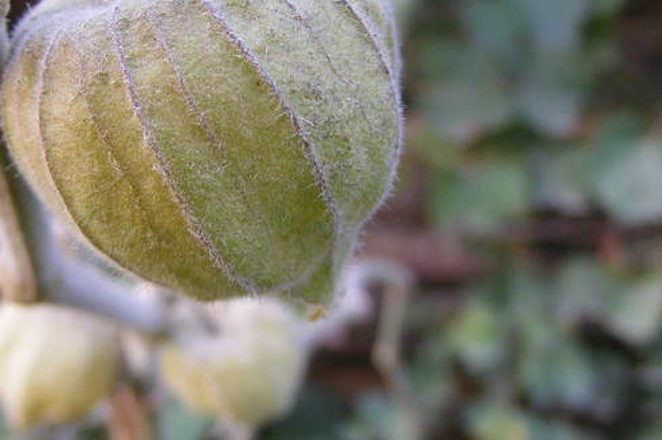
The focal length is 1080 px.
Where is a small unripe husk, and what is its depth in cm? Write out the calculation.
Position in the image: (212, 105)
Edges: (0, 107), (398, 102)
Size in pixels = √((398 - 0)² + (107 - 102)²) = 398 px
True size ≈ 3.3 cm
Distance = focal length × true size / size in pixels = 1080 × 3.3 / 398 = 9.0 cm
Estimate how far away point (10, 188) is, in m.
0.095
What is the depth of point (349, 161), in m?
0.092
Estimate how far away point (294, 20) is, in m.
0.090
